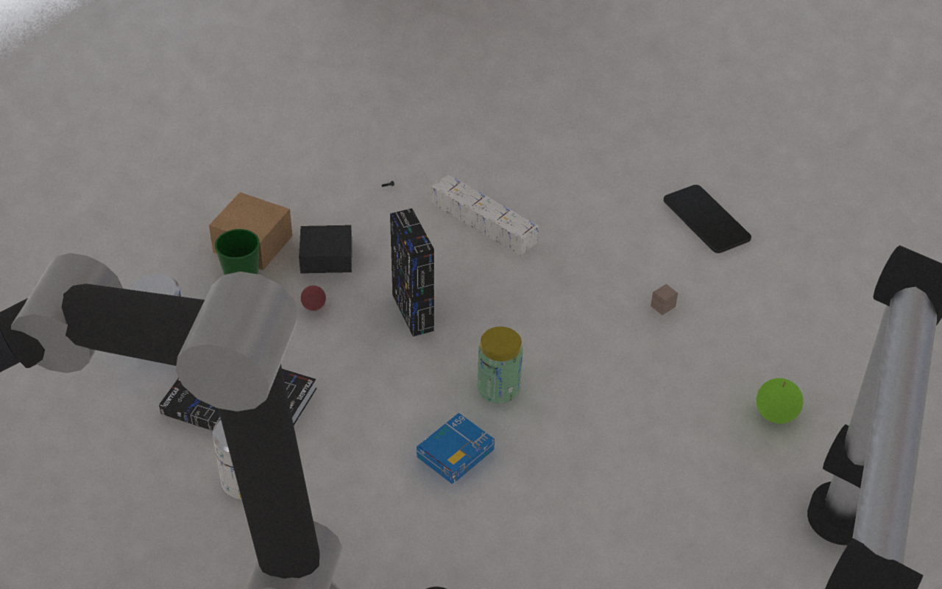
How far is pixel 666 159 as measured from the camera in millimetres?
2416

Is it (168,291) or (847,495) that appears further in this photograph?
(168,291)

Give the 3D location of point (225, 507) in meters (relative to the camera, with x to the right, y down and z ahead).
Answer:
(-0.336, 0.292, 1.854)

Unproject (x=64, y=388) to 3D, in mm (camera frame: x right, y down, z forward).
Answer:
(-602, 139, 2003)

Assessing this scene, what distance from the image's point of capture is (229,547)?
5.931 ft

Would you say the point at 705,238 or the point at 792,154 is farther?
the point at 792,154

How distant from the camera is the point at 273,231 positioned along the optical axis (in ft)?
7.150

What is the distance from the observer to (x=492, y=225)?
2.232 m

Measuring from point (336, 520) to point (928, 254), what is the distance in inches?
43.02

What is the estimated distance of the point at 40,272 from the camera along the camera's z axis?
7.148 ft

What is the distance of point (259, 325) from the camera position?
1.323 m

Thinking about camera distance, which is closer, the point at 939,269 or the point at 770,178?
the point at 939,269

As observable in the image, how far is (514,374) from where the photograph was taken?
6.424 feet

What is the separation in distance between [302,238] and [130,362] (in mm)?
344

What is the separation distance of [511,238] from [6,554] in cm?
91.3

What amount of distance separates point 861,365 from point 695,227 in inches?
14.71

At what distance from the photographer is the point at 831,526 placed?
1.810 m
